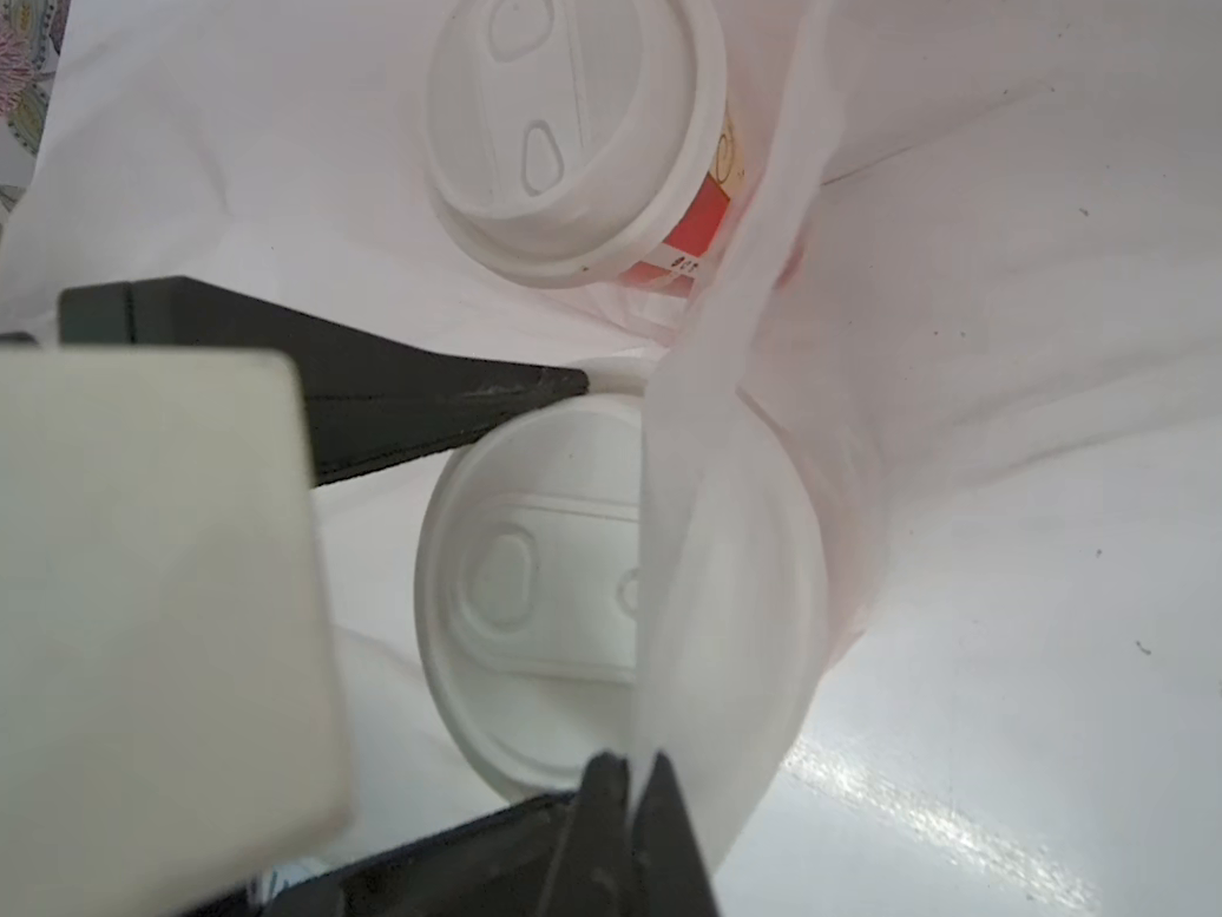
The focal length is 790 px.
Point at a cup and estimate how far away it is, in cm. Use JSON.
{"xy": [583, 164], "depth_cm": 18.0}
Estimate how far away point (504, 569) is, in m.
0.160
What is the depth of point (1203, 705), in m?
0.272
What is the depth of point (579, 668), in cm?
15.4
